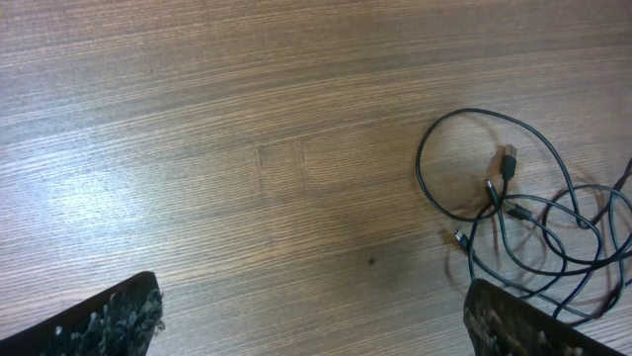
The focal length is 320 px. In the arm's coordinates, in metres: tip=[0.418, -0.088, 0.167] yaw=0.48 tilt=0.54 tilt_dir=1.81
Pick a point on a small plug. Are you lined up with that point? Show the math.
Small plug: pixel (508, 164)
Spot straight below the gripper: (284, 233)
Gap right in the picture ~ 0.210 m
Gap up in the picture ~ 0.063 m
Picture right, in the arm's axes = (cos(yaw), sin(yaw)) = (cos(0.48), sin(0.48)) = (0.887, 0.462)
Picture up, in the arm's axes = (-sin(yaw), cos(yaw)) = (-0.462, 0.887)
Move = gap right * picture right + gap up * picture up = 0.210 * (0.887, 0.462) + 0.063 * (-0.462, 0.887) = (0.157, 0.153) m
New position = tip + move = (0.418, -0.088) + (0.157, 0.153) = (0.575, 0.065) m
Distance to move = sqrt(0.157**2 + 0.153**2) = 0.219 m
Lined up (within 0.02 m)? 0.219 >= 0.02, so no
